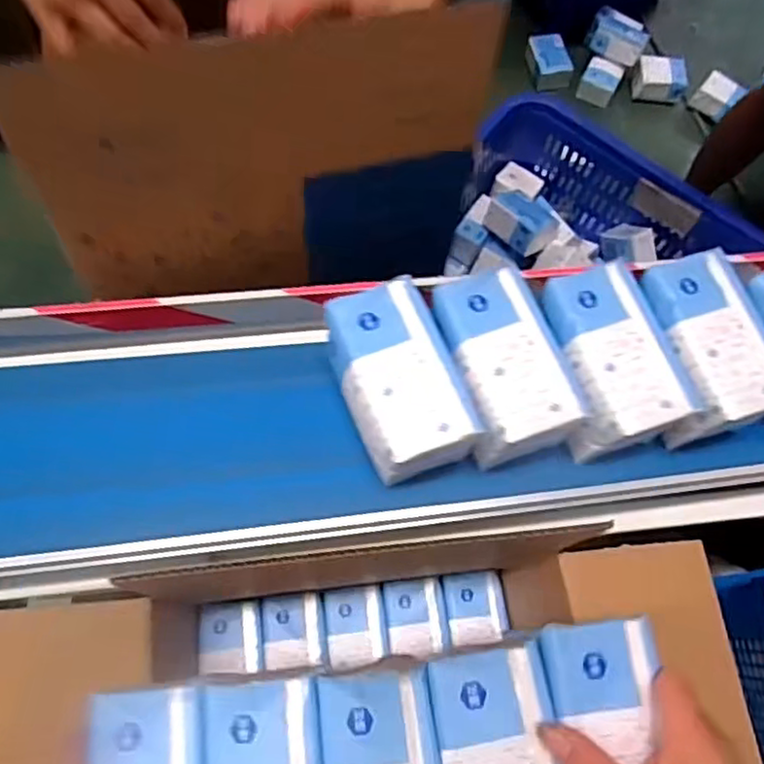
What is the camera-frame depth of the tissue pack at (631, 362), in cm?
48.0
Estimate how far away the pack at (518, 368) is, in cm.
47.5
